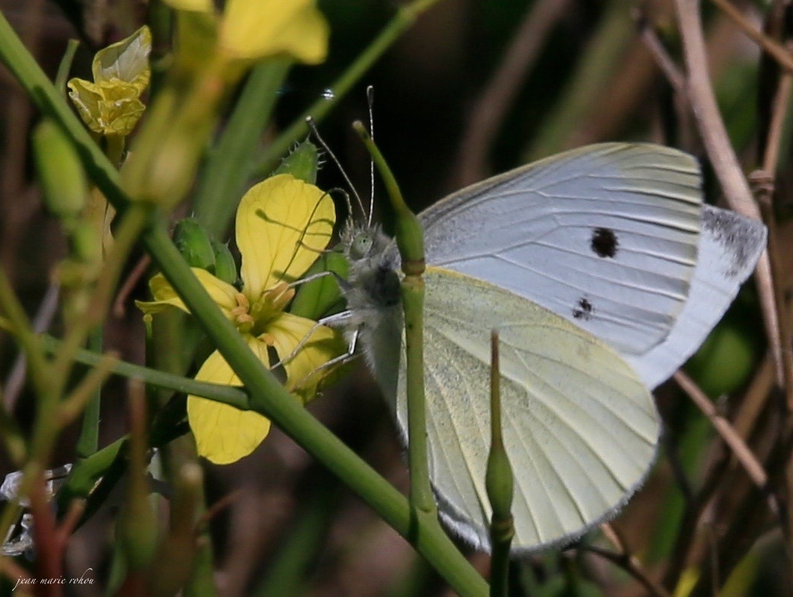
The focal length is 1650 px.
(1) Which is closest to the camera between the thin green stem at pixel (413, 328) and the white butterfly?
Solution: The thin green stem
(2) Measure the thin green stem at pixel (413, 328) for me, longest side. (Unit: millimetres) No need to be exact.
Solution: Roughly 27 mm
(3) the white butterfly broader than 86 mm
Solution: No
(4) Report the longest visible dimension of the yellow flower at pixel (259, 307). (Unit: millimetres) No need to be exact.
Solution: Roughly 23 mm
